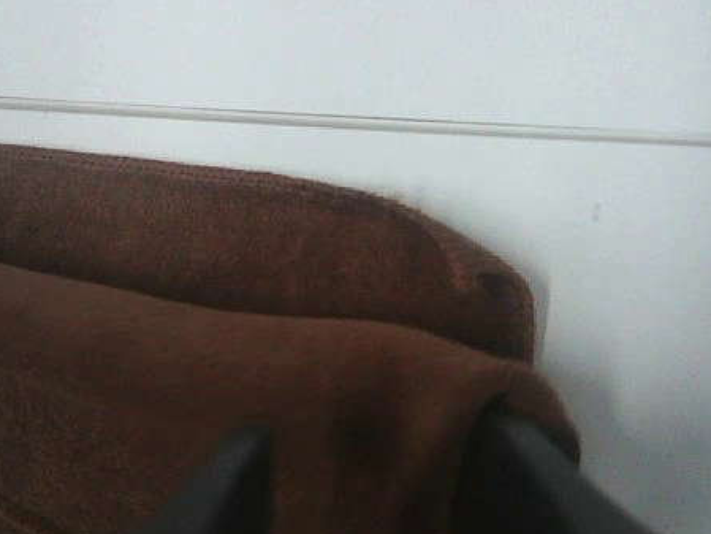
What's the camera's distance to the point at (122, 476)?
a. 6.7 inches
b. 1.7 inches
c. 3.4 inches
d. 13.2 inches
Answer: a.
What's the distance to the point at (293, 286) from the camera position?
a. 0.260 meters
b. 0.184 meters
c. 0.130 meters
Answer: b.
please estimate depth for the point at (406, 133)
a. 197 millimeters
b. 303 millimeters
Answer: a.
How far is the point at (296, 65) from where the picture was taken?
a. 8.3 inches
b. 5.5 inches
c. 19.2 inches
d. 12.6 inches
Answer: a.
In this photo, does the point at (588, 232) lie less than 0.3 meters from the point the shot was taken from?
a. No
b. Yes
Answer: b.
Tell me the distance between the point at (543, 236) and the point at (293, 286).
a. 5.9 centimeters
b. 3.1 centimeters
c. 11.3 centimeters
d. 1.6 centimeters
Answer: a.
